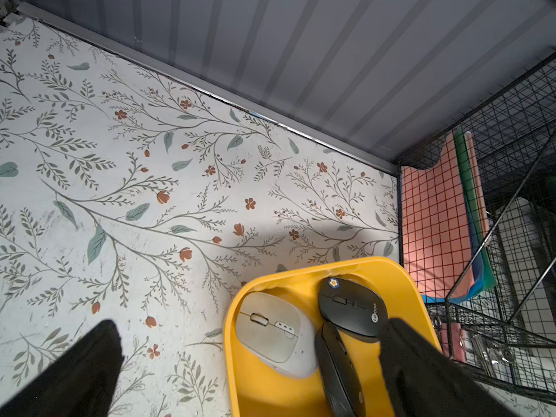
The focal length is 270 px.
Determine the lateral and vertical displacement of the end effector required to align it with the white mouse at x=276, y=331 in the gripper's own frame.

3.0cm right, 17.1cm down.

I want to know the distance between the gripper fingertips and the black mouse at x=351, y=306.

27.8cm.

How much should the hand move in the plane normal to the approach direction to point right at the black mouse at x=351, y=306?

12.6cm right, 18.7cm down.

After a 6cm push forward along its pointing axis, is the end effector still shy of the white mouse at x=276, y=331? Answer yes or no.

Yes.

